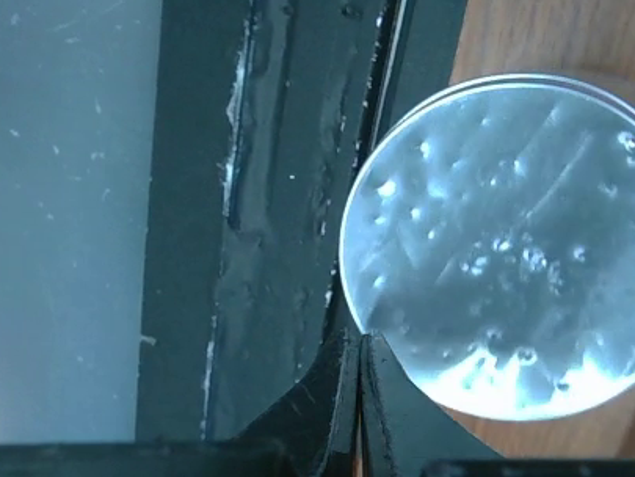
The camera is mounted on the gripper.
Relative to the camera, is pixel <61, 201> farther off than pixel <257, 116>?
yes
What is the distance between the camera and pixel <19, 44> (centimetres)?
~34.9 cm
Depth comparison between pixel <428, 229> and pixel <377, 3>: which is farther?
pixel <377, 3>
